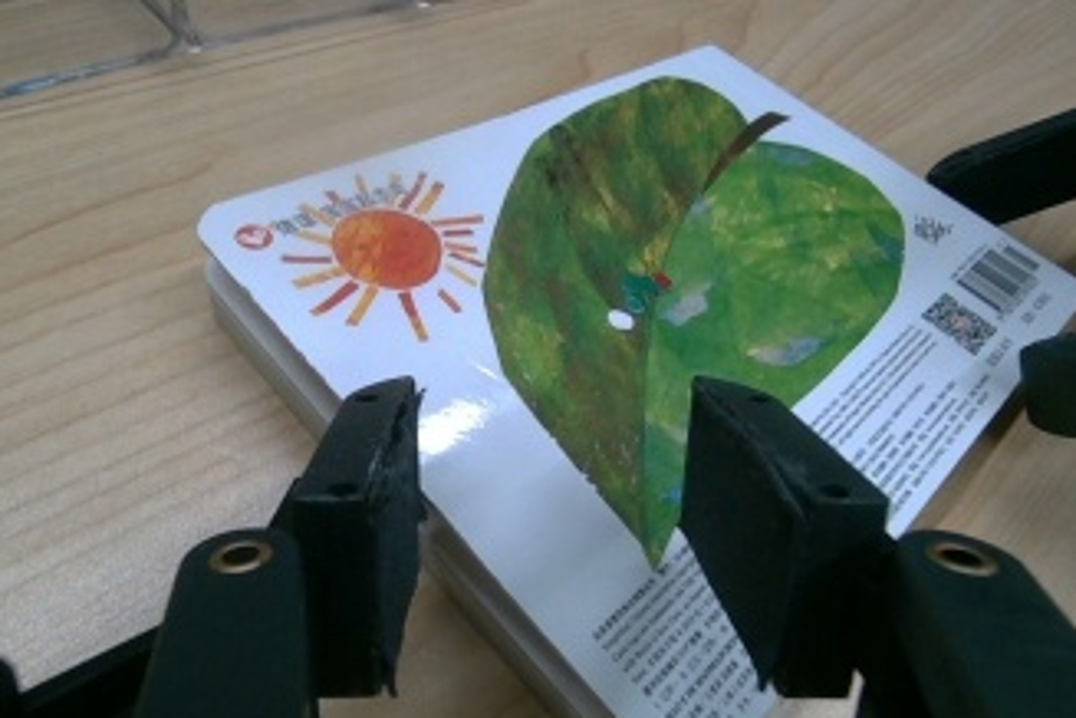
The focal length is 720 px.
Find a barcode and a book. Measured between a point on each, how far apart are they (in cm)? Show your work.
Barcode: pixel (998, 275), depth: about 17.9 cm
Book: pixel (649, 235), depth: about 16.7 cm
Gap in the image plane: about 9.1 cm
Depth gap = 17.9 - 16.7 = 1.2 cm
Total distance = sqrt(gap in the image plane^2 + depth gap^2) = sqrt(9.1^2 + 1.2^2) = 9.2 cm
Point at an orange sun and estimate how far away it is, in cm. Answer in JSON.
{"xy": [393, 245], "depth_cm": 15.2}
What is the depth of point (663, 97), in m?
0.201
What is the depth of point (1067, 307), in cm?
17.6
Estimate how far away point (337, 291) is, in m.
0.141
